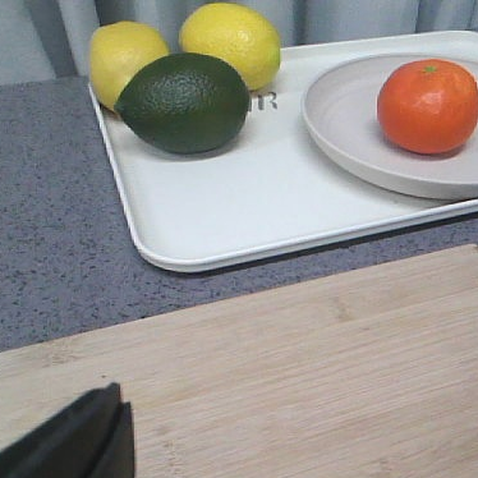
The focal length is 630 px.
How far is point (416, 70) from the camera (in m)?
0.432
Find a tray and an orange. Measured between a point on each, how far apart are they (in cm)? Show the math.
Tray: at (269, 197), depth ~ 40.7 cm
Orange: at (430, 96), depth ~ 41.7 cm
Offset in the image plane ~ 12.5 cm
Depth offset = 41.7 - 40.7 = 1.0 cm
Distance = sqrt(offset in the image plane**2 + depth offset**2) = sqrt(12.5**2 + 1.0**2) = 12.5 cm
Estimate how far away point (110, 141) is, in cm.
43.0
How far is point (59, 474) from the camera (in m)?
0.093
